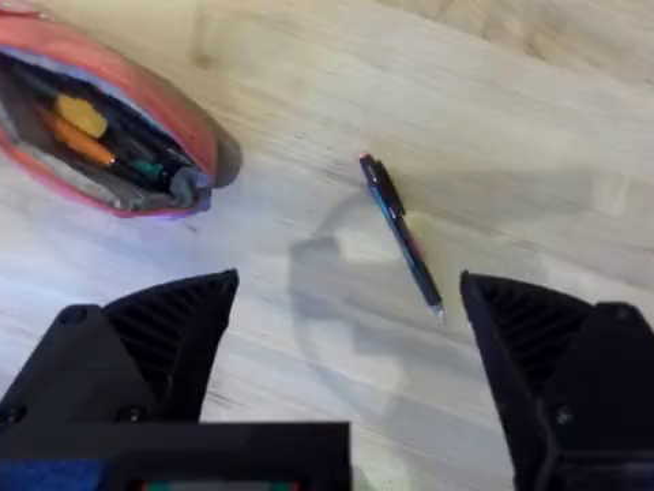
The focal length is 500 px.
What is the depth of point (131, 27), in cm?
38.4
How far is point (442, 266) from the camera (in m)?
0.392
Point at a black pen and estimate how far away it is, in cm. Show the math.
Location: (402, 235)
Edge pixels: (366, 154), (442, 316)
Size in pixels = sqrt((442 - 366)^2 + (316 - 154)^2) = 179 px
Real size ≈ 13.9 cm
Distance = focal length * real size / size in pixels = 500 * 13.9 / 179 = 38.8 cm
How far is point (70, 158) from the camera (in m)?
0.333
